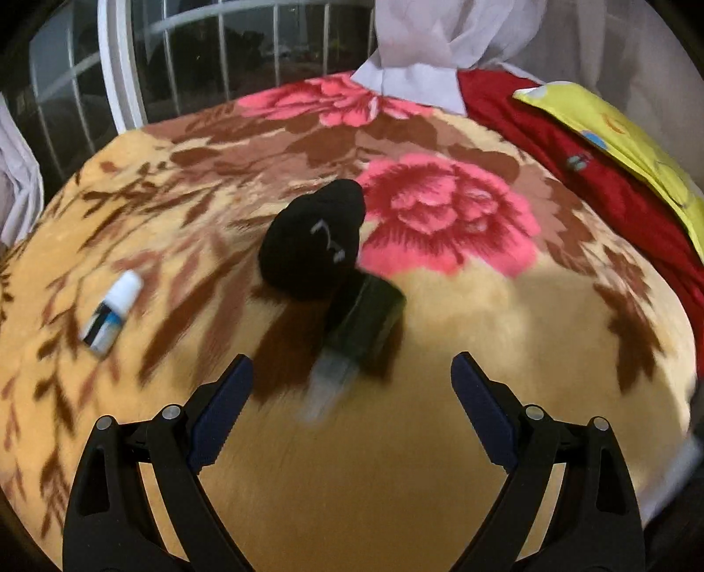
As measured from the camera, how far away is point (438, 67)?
0.34 metres

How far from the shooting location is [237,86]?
0.41 m

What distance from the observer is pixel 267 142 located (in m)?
0.28

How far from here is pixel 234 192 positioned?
0.22 meters

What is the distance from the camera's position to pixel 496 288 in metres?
0.18

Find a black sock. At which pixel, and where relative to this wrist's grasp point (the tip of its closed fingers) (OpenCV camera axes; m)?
(315, 240), offset (-0.019, -0.057, 0.000)

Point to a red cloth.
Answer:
[594,176]

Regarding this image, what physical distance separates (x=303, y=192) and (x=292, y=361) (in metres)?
0.14

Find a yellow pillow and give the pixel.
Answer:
(625, 132)

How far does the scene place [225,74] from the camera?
373mm

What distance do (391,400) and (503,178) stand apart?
28.2 cm

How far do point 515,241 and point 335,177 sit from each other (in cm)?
17.4

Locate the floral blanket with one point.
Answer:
(352, 462)

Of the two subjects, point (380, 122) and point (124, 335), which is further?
point (380, 122)

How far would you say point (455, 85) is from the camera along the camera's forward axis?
0.35 meters

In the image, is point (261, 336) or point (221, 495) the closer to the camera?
point (221, 495)

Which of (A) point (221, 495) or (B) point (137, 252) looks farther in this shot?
(B) point (137, 252)

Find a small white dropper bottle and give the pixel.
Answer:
(112, 313)

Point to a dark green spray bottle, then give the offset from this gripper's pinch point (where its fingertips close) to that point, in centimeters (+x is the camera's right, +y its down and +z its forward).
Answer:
(359, 328), offset (0.3, -1.4, 0.3)

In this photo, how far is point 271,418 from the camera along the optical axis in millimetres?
122

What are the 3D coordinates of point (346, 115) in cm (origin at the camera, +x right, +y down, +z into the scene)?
(-1.1, -23.6, 32.2)

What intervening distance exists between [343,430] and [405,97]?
1.492 ft

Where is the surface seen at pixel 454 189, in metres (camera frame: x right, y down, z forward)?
(0.097, -0.093, 0.237)
